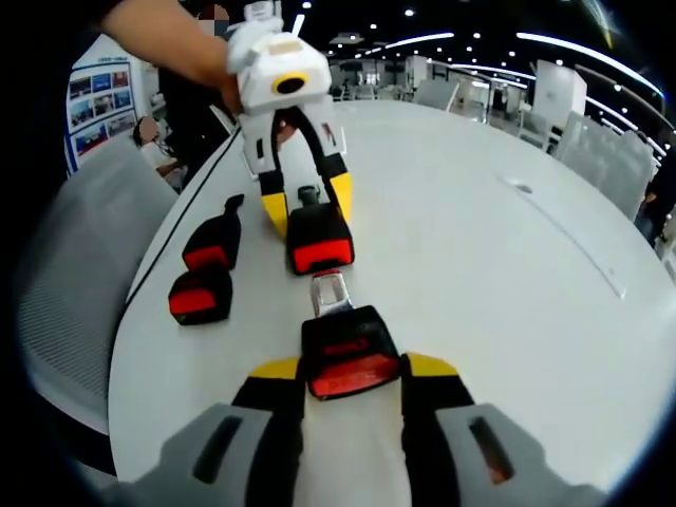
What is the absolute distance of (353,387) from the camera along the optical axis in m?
0.095

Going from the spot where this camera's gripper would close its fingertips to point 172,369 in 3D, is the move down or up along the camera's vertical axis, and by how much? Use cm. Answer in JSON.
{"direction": "down", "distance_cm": 2.4}

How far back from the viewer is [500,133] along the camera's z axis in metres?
0.671

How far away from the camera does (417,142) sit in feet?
1.494

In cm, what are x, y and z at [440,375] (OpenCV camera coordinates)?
(4.1, 5.1, 8.0)

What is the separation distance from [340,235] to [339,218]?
25 millimetres

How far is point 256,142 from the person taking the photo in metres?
0.164

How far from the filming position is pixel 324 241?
6.41 inches

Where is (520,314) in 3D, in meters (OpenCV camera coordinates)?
(0.142, 0.046, 0.136)

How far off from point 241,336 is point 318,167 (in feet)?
0.536

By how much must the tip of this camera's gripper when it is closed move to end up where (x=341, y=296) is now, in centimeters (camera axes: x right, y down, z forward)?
(-0.7, -3.6, 2.3)

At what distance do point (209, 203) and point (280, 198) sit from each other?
7.64 inches

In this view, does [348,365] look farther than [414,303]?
No

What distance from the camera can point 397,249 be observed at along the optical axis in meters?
0.196

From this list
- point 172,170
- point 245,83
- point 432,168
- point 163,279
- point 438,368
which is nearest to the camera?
point 438,368

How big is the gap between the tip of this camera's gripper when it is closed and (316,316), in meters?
0.039

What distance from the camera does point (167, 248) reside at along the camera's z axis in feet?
0.729

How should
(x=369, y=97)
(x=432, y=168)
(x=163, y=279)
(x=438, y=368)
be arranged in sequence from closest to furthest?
(x=438, y=368), (x=163, y=279), (x=432, y=168), (x=369, y=97)

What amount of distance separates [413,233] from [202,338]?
8.29 inches

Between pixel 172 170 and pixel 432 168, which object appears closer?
pixel 432 168

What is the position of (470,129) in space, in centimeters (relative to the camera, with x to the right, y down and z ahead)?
(46.5, -48.0, 63.2)

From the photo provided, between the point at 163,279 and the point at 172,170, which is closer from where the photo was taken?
the point at 163,279

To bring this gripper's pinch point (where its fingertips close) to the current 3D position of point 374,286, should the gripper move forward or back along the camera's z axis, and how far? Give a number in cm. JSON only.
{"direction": "forward", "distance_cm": 4.3}

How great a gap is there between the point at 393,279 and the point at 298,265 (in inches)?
2.94

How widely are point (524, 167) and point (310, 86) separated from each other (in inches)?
21.26

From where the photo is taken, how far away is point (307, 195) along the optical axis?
25.9 cm

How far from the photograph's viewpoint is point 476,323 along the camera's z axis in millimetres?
137
